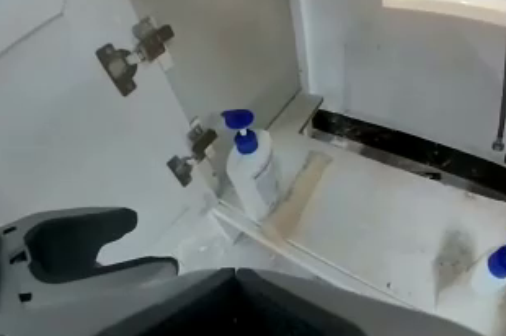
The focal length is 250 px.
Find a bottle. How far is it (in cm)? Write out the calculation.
Location: (252, 168)
Edges: (227, 167), (274, 163)
Size in the image = sqrt((274 - 227)^2 + (167 - 163)^2) = 47 px
Actual size ≈ 6.6 cm
Distance = focal length * actual size / size in the image = 250 * 6.6 / 47 = 35.1 cm
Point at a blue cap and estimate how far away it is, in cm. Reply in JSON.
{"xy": [237, 119], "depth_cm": 30.5}
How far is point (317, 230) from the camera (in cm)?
37.5
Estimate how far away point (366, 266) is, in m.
0.318
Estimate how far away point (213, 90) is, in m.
0.404
